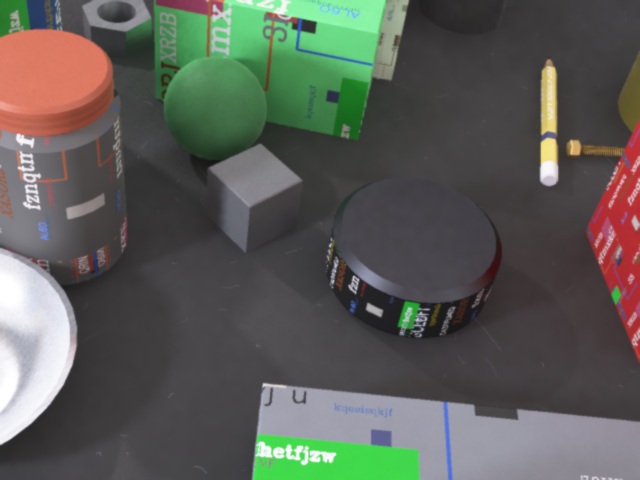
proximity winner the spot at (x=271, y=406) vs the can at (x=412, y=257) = The spot at (x=271, y=406)
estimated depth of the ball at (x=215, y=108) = 0.470 meters
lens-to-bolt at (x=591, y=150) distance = 0.549 meters
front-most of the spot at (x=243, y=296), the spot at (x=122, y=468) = The spot at (x=122, y=468)
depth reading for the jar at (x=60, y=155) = 0.371 meters
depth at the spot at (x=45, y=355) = 0.394 meters
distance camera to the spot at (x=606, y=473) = 0.356 meters
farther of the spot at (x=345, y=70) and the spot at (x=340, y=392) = The spot at (x=345, y=70)
